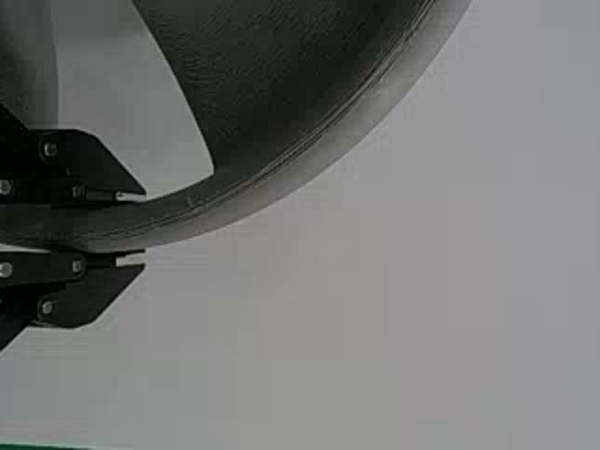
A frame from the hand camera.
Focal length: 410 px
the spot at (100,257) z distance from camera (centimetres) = 12.9
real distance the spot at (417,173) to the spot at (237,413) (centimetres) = 18.0
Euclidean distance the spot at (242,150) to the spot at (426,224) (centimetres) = 13.3
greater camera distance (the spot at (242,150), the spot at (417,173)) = spot at (417,173)
